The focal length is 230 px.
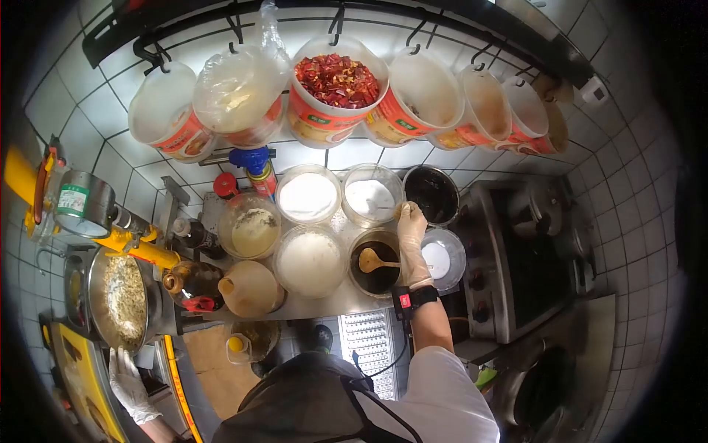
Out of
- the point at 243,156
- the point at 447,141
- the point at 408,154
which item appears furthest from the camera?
the point at 408,154

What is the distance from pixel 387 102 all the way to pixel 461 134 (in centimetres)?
14.7

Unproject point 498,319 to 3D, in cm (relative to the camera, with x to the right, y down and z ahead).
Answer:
(59.5, 40.1, 68.1)

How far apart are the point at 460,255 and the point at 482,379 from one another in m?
0.466

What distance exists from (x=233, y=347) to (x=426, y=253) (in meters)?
0.814

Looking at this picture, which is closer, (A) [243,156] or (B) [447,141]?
(B) [447,141]

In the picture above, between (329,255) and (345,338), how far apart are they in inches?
35.19

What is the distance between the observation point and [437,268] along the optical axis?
65.3cm

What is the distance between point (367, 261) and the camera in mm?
632

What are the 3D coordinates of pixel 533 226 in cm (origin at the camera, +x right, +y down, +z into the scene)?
(67.2, 3.4, 61.8)

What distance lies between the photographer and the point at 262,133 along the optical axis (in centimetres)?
28.7

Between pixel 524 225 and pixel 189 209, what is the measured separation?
127.5cm

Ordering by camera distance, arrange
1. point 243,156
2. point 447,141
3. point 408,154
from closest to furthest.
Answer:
1. point 447,141
2. point 243,156
3. point 408,154

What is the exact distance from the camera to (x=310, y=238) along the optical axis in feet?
1.927

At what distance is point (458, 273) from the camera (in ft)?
2.033

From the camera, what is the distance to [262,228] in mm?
624

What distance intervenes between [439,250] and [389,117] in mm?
497

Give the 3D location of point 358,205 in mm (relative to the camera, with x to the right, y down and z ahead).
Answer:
(31, -36, 664)

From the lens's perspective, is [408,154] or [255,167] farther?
[408,154]

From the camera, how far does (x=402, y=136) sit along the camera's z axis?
1.051ft

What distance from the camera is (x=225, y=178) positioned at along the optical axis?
1.710 ft

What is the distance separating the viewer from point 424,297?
413 millimetres
